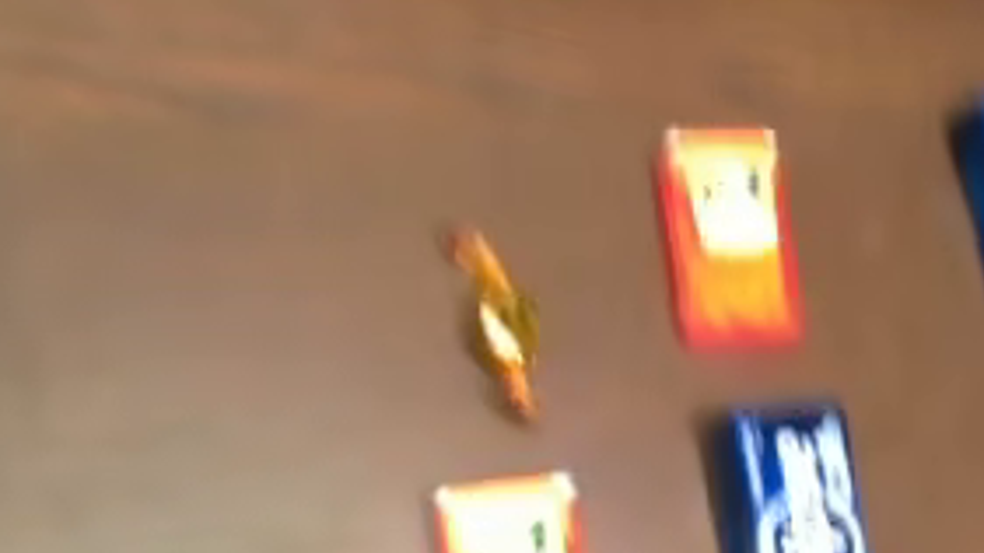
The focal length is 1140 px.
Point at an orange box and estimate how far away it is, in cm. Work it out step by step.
Position in the image: (730, 246)
Endpoints: (714, 132), (744, 347)
Apparent size = √((744 - 714)² + (347 - 132)²) = 217 px
Actual size ≈ 7.1 cm
Distance from the camera = focal length × actual size / apparent size = 1140 × 7.1 / 217 = 37.3 cm
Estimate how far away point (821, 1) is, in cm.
40.0
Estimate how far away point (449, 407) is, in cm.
32.6
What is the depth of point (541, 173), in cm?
35.4
